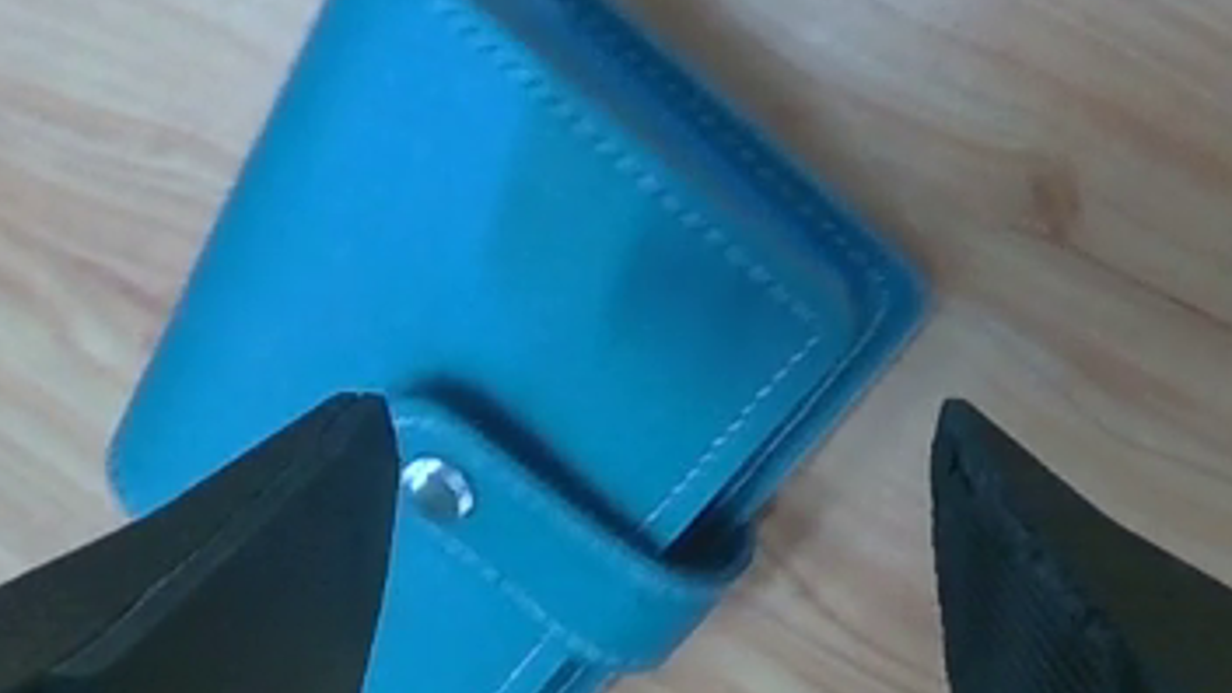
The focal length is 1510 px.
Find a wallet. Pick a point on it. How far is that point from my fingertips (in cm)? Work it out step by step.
Where the fingertips would meet: at (648, 428), depth ~ 14.9 cm
Wallet: at (530, 246), depth ~ 16.9 cm
Ahead = object depth - fingertip depth = 16.9 - 14.9 = 2.0 cm
Right of the fingertips ~ -1.4 cm
Down from the fingertips ~ -1.8 cm
Total distance = sqrt(ahead**2 + right**2 + down**2) = sqrt(2.0**2 + (-1.4)**2 + (-1.8)**2) = 3.0 cm
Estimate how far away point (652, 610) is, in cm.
18.0
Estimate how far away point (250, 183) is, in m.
0.193
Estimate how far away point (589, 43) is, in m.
0.167
